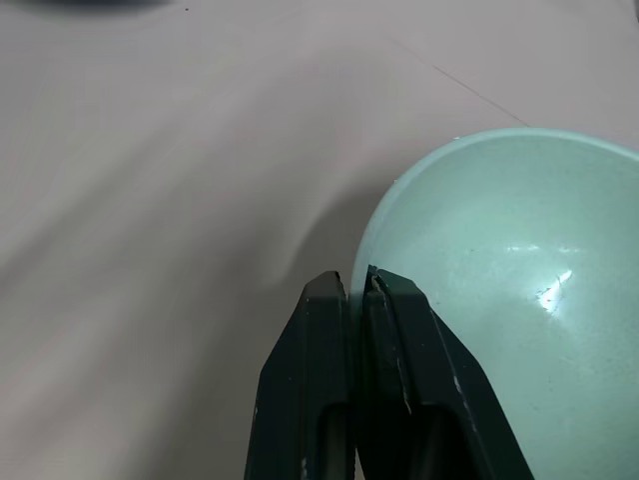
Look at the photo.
> What's the camera's distance to the green bowl near (509, 271), in centimetres? No need to be exact.
14
> Compute the depth of the surface at (404, 384) in camera coordinates. (in centimetres) No need to be exact.
6
> Please identify which of the surface at (427, 165) and the surface at (624, 362) is nearest the camera.
surface at (427, 165)
> So how far away from us is the surface at (507, 245) in this picture, in centimetres? No need to be exact.
14
> Is it the case that the surface at (345, 304) lies farther from the camera than the surface at (288, 186)? (yes/no)
No.
> What is the distance between the camera and the surface at (293, 317), in centimetres? No need to be exact.
7
